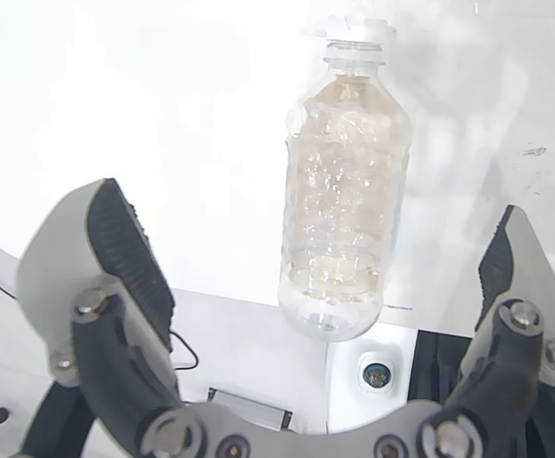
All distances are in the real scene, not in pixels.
The distance from the spot at [516, 4] to the spot at [539, 366] is 192 mm.
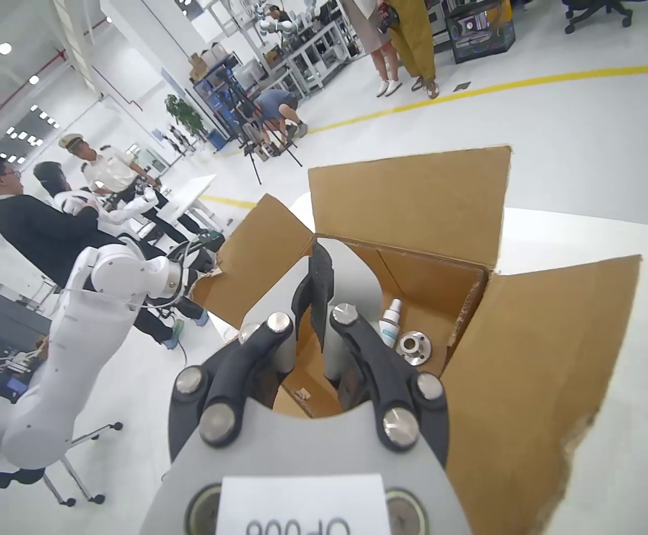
The distance from the small metal flange near [414, 348] to the spot at [199, 110] is 5958 mm.
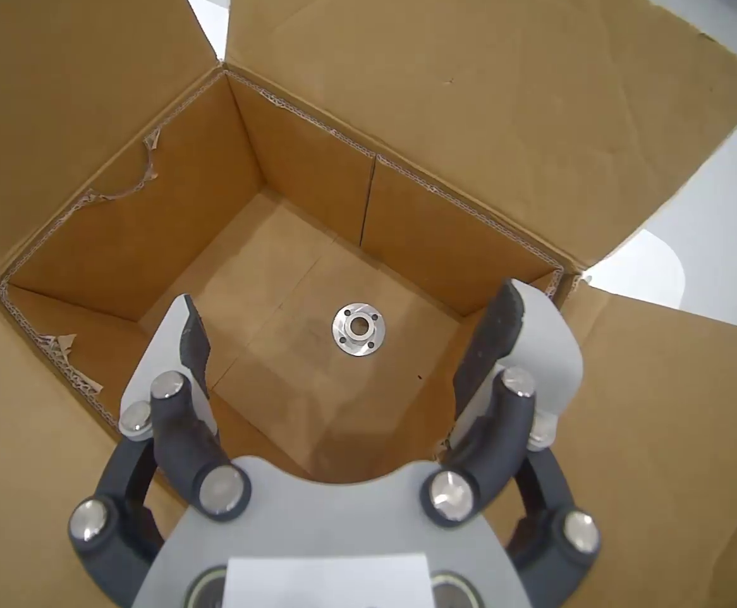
The distance from the spot at [243, 79] to the small metal flange near [359, 328] is 250 mm.
